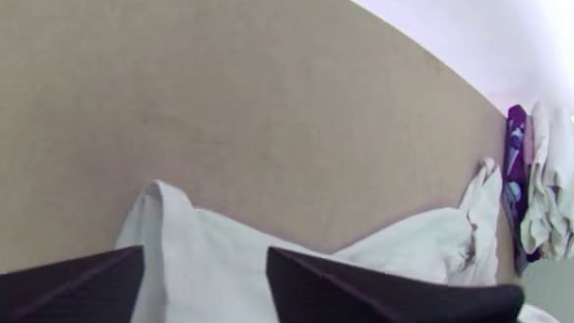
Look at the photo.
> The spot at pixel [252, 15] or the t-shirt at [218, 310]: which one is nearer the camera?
t-shirt at [218, 310]
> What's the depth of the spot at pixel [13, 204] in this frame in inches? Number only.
4.6
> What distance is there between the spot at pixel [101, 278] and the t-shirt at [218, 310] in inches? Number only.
4.6
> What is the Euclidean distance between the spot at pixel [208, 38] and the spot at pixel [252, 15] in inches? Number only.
1.6
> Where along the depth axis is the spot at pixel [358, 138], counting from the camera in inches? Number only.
10.3
